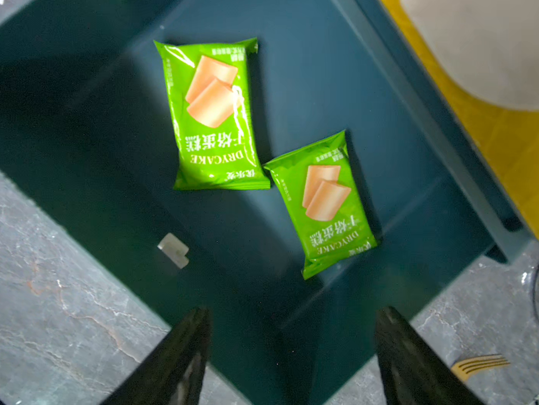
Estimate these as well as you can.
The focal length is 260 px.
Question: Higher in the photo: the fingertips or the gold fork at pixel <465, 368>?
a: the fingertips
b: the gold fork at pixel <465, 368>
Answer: a

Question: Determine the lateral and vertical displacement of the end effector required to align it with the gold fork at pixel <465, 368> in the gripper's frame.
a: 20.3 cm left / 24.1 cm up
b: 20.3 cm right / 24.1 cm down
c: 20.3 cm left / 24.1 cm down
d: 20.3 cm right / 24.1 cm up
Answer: b

